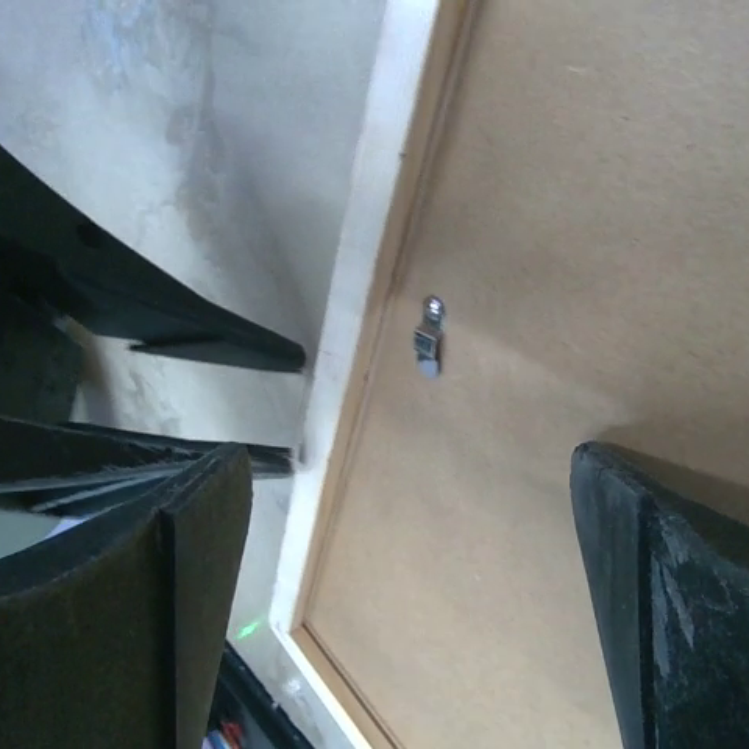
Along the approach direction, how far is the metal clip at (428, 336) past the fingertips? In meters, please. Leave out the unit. 0.040
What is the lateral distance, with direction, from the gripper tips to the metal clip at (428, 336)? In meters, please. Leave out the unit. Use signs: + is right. +0.004
